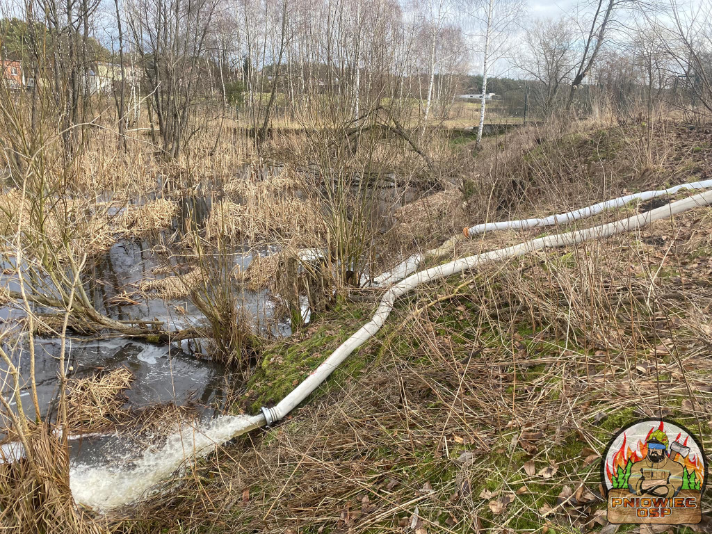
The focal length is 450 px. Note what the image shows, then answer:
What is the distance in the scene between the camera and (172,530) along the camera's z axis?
2822 millimetres

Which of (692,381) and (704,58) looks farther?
(704,58)

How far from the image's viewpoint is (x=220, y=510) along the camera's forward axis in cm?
288

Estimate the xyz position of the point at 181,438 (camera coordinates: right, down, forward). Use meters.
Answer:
(-1.39, 1.36, 3.56)

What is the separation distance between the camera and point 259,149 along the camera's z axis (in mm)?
12703

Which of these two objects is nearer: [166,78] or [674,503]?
[674,503]

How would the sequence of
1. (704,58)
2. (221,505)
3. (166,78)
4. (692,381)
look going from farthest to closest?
(166,78) → (704,58) → (221,505) → (692,381)

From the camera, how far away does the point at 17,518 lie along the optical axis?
227 centimetres

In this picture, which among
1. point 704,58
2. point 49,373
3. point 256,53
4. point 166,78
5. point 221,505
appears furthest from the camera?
point 256,53

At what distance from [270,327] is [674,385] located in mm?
3918

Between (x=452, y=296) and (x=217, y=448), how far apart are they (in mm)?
2405

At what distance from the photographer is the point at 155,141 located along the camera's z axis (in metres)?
12.9

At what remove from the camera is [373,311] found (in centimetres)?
448

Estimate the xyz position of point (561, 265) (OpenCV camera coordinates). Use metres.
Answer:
(1.61, -0.01, 3.51)

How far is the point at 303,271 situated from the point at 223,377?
1500 millimetres

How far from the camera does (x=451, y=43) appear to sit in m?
17.6

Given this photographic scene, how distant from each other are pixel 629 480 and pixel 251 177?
10.7m

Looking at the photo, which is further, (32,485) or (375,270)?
(375,270)

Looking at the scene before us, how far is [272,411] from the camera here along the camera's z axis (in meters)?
3.78

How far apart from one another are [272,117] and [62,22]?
6161 millimetres

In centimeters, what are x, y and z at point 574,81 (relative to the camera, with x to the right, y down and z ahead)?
(669, -569, 1366)

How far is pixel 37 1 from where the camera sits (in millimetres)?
4242

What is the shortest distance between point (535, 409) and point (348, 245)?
9.48ft
